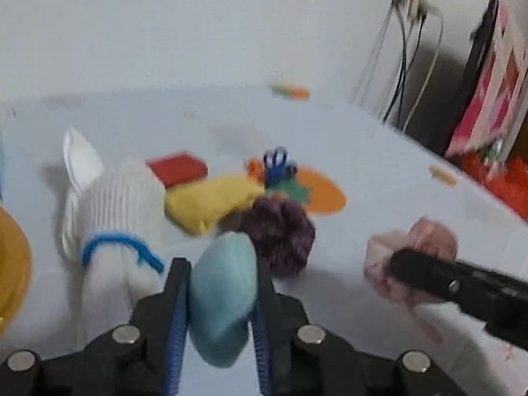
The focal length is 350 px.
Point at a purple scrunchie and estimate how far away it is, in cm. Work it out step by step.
Position in the image: (279, 230)
Endpoints: (256, 199), (305, 265)
Apparent span = sqrt((305 - 256)^2 + (265 - 199)^2) = 82 px
Physical span: about 5.6 cm
Distance = focal length * physical span / apparent span = 350 * 5.6 / 82 = 23.9 cm
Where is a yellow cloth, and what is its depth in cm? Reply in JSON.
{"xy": [198, 205], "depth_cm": 24.2}
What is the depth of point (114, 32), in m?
0.407
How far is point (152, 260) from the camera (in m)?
0.173
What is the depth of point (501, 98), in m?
0.892
